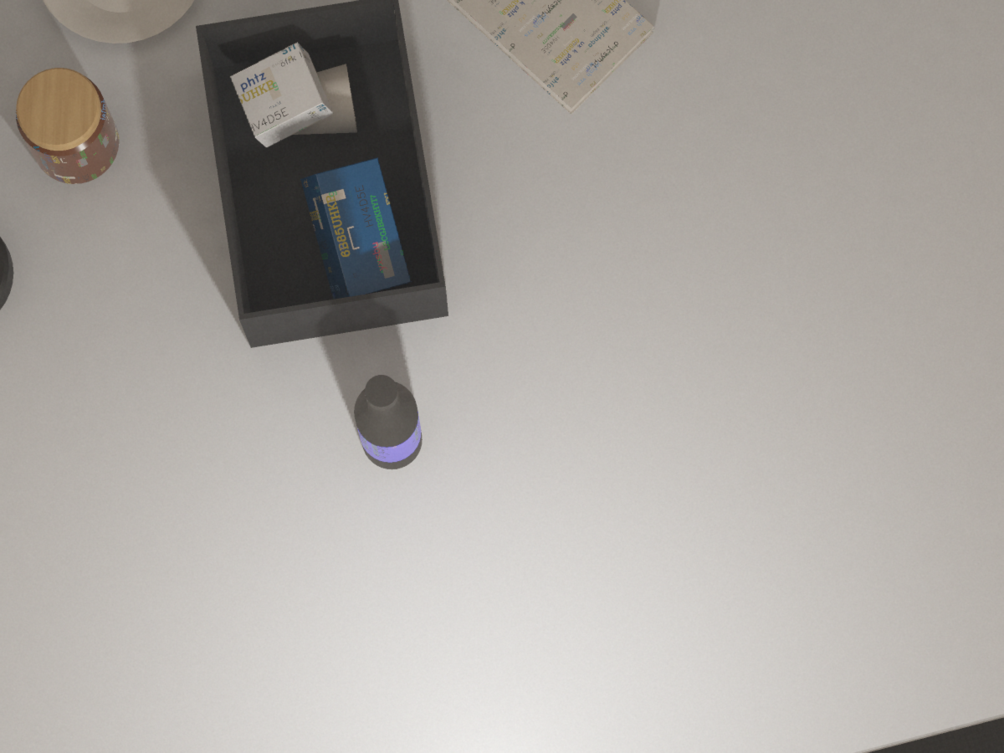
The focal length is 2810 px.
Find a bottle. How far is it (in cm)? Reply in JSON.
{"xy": [388, 423], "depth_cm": 260.9}
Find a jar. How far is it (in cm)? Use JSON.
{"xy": [67, 125], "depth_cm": 272.3}
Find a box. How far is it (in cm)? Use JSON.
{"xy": [356, 229], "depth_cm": 272.3}
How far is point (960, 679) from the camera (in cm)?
272.5
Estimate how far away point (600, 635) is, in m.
2.74
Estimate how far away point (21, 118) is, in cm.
272.4
